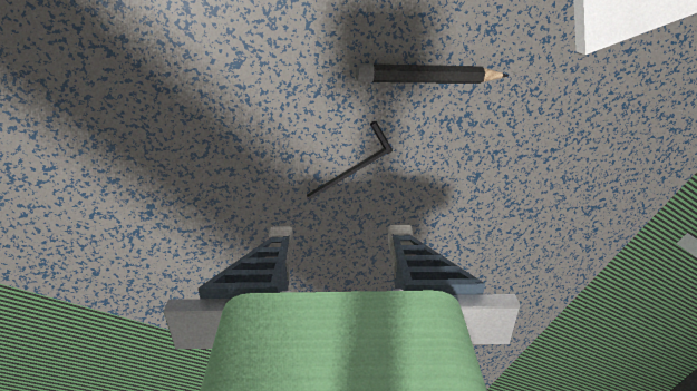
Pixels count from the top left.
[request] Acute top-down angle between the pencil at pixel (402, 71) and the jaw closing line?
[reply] 4°.
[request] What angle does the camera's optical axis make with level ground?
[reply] 59°.
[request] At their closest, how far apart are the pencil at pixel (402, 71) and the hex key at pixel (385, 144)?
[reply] 0.024 meters.
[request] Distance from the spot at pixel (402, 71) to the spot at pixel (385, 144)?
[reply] 0.046 meters.
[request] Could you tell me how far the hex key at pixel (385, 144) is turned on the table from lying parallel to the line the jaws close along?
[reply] 29°.
